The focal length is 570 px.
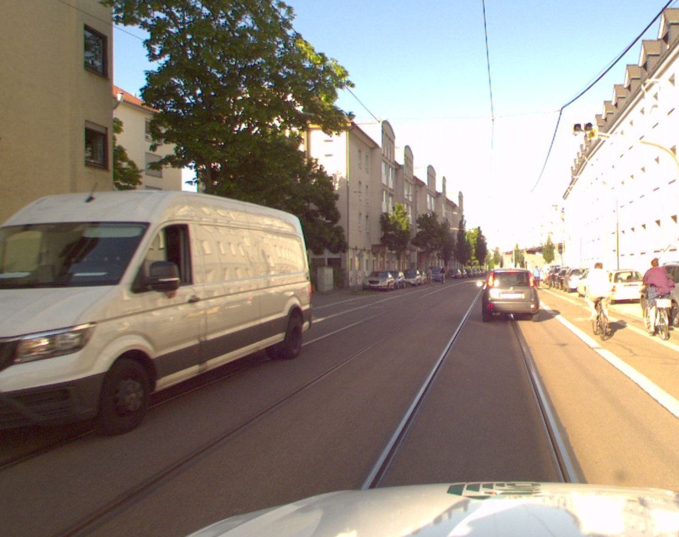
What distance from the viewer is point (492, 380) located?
295 inches

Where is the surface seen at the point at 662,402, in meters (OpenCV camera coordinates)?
(3.60, 1.50, 5.78)

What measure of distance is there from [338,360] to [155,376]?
3922 millimetres

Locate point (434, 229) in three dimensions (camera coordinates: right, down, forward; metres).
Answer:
(11.41, -4.48, 67.10)

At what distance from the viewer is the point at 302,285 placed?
10990 mm

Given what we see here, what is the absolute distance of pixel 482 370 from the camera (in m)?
8.23

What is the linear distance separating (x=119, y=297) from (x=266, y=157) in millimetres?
13475

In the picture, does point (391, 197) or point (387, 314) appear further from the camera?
point (391, 197)

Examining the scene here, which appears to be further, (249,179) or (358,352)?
(249,179)

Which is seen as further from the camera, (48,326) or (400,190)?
(400,190)

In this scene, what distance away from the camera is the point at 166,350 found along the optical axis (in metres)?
6.95

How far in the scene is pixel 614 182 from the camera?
3597 cm

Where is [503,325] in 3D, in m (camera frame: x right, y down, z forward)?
(4.31, 1.49, 14.56)

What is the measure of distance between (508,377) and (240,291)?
3.89m

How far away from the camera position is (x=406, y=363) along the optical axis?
30.4ft

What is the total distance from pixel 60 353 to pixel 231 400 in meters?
1.98

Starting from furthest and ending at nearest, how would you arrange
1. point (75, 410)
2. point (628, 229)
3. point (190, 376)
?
point (628, 229), point (190, 376), point (75, 410)

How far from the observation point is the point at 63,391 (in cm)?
590

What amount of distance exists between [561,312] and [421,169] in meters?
60.2

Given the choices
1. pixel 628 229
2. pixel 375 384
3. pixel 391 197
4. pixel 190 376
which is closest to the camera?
pixel 190 376

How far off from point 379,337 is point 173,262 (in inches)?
264

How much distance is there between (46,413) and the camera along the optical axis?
5.98m

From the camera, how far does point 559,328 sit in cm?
1335
